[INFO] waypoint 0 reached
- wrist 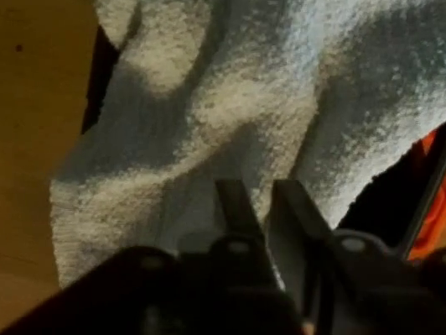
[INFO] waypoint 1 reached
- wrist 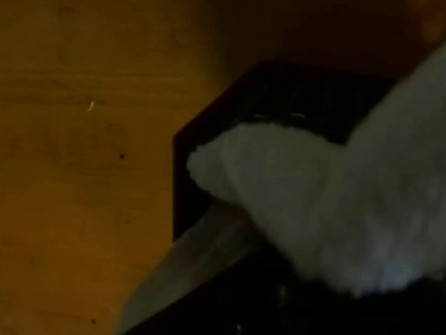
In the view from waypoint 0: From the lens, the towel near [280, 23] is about 19.4 cm away.
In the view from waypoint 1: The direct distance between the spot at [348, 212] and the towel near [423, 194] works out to 1.8 cm.
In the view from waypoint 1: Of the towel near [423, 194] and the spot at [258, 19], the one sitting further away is the spot at [258, 19].
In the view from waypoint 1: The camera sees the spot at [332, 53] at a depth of 23.8 cm.
